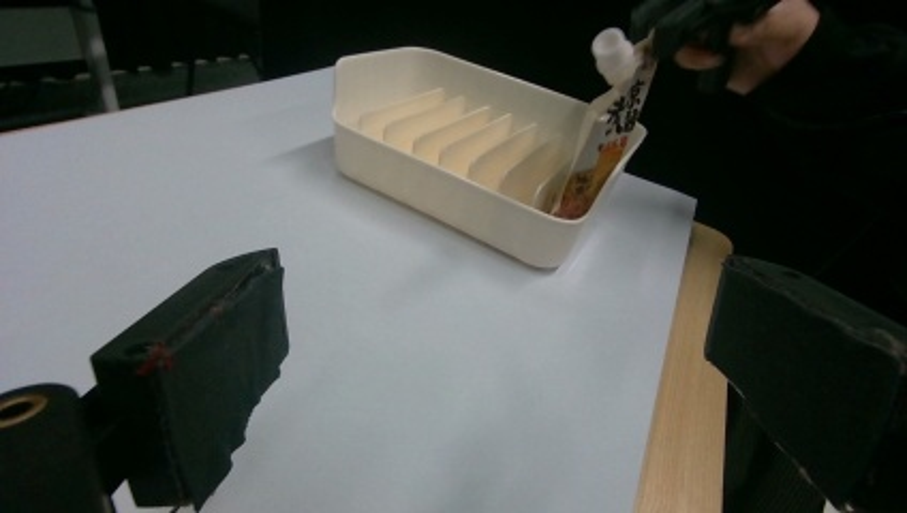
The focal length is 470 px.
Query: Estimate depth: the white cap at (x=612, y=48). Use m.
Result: That's 0.290 m.
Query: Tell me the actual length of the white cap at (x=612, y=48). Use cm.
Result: Probably 3.4 cm.
